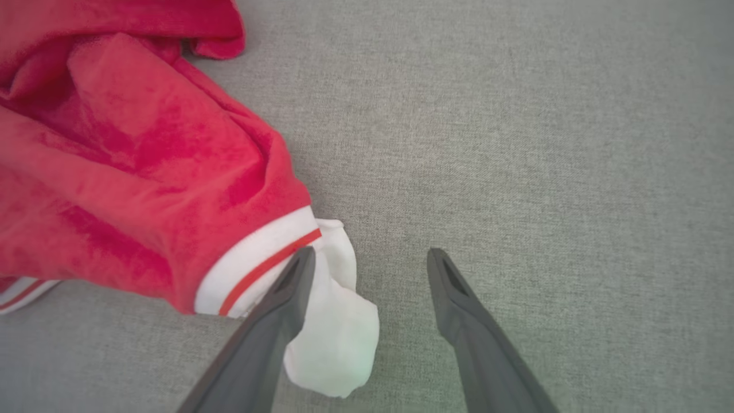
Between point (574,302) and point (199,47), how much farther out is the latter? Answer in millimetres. Close to 53 millimetres.
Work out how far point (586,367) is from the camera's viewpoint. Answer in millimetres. 120 millimetres.
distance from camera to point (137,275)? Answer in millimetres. About 117 millimetres.
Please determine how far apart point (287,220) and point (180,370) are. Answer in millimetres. ~99 millimetres
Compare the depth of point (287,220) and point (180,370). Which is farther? The more distant is point (180,370).
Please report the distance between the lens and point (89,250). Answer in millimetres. Roughly 121 millimetres from the viewpoint.
